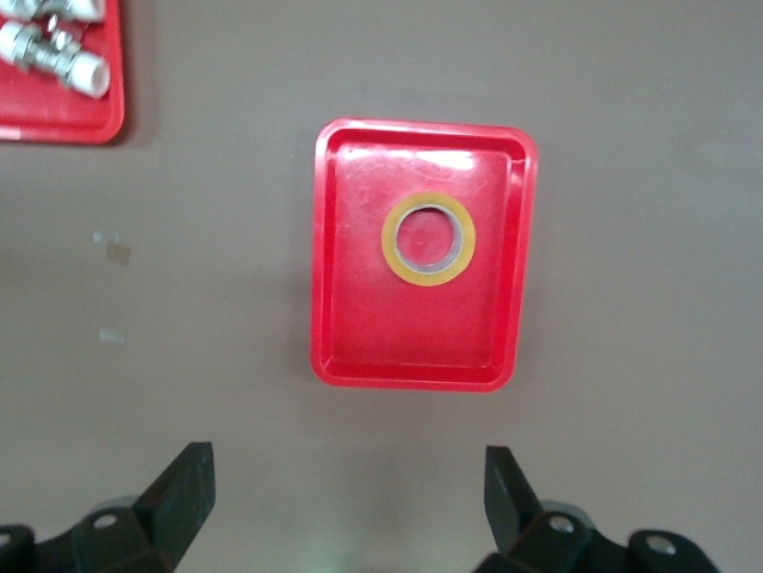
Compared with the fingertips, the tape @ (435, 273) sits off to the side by three inches right.
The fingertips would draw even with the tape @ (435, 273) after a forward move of sixteen inches.
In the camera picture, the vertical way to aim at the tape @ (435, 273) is up.
